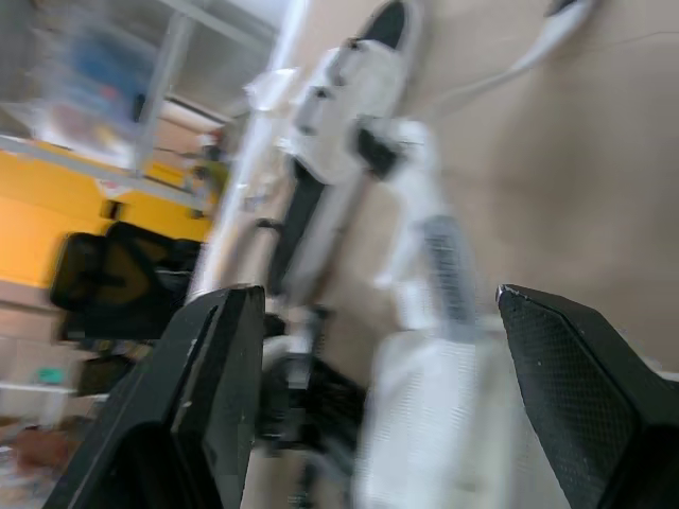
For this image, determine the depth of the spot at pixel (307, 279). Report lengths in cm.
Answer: ~33.7cm.
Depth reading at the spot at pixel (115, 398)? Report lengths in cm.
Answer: ~6.0cm.
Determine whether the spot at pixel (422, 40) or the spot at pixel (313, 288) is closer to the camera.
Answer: The spot at pixel (422, 40).
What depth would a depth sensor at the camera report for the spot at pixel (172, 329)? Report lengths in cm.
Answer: ~7.1cm.
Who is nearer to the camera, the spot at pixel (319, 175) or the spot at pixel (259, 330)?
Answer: The spot at pixel (259, 330).
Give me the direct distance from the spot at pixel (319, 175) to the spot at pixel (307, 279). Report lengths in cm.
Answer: ~8.7cm.
